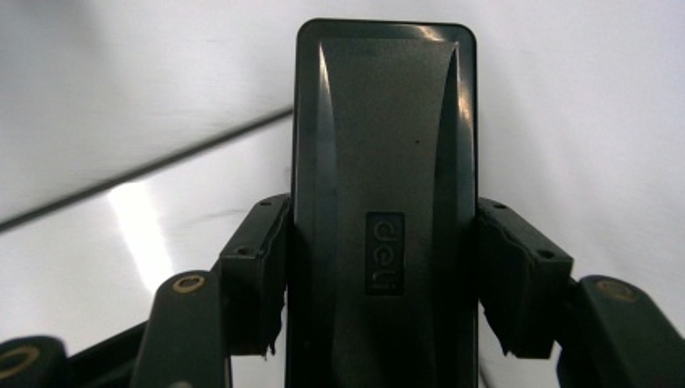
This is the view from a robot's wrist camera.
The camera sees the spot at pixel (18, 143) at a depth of 11.2 cm.
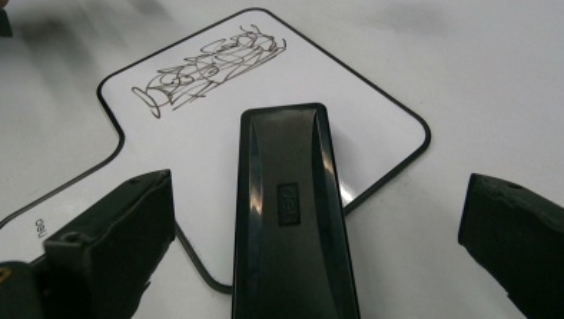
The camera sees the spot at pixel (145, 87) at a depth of 24.1 cm.
